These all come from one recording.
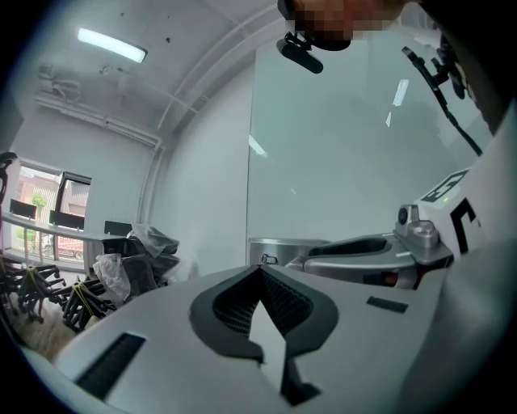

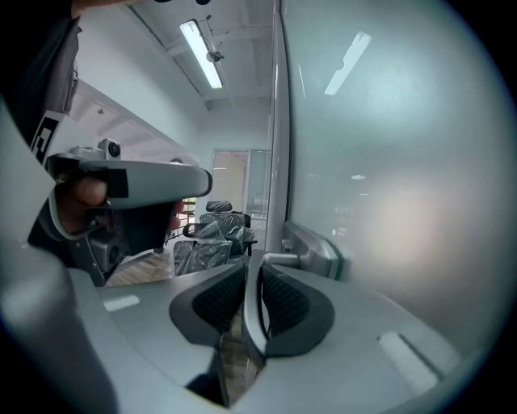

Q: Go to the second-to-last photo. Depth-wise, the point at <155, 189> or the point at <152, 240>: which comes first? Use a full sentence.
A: Of the point at <155, 189> and the point at <152, 240>, the camera is closer to the point at <152, 240>.
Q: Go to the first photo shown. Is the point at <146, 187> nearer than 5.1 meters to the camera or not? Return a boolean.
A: True
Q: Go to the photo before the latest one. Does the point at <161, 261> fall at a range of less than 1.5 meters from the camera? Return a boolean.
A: True
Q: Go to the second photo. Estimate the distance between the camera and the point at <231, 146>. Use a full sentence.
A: The distance between the camera and the point at <231, 146> comes out to 3.30 meters.
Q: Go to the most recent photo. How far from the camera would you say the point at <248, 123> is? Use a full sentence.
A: In camera coordinates, the point at <248, 123> has a depth of 3.20 meters.
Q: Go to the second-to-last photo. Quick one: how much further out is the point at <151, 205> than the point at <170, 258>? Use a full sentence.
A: How much farther the point at <151, 205> is than the point at <170, 258> from the camera: 1.29 meters.
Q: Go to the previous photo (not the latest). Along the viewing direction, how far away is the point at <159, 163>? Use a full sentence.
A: The point at <159, 163> sits 2.41 meters from the camera.
